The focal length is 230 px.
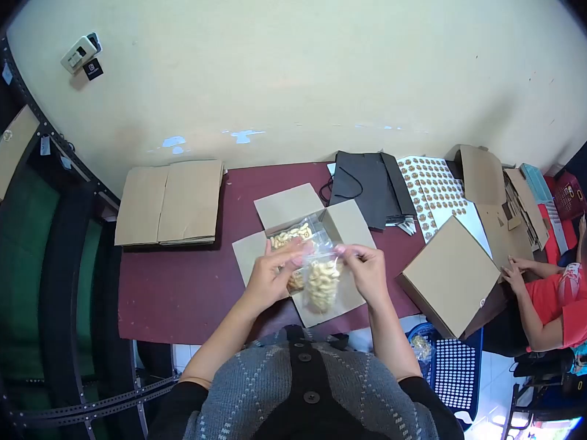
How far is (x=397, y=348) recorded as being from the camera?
1.102ft

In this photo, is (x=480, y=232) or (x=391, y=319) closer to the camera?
(x=391, y=319)

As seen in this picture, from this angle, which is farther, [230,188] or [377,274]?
[230,188]

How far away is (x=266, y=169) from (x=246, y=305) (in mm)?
637

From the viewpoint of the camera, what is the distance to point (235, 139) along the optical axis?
72.8cm

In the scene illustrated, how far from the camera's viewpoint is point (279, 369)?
251 mm

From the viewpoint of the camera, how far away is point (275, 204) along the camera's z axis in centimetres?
67.0

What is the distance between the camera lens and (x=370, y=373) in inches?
9.59

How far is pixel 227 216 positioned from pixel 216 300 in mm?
292

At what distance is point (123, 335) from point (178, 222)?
48.2 cm

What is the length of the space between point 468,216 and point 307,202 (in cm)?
75.9

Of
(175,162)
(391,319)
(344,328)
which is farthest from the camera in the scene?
(175,162)

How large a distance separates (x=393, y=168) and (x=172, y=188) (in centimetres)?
83.4

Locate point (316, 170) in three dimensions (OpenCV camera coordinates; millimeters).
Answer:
(93, -199, 882)

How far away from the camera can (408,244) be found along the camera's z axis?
0.755 m

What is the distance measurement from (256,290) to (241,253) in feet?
0.900

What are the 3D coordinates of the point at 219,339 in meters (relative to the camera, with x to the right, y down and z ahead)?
(-0.129, 0.207, 0.338)

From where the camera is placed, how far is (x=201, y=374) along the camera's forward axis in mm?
310

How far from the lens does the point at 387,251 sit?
0.737 m

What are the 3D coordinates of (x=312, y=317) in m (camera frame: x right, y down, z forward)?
(0.051, 0.257, 0.557)

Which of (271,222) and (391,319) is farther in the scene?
(271,222)

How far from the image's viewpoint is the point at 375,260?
35.3 centimetres

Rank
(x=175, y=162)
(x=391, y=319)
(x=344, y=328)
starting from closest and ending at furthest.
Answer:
(x=391, y=319)
(x=344, y=328)
(x=175, y=162)
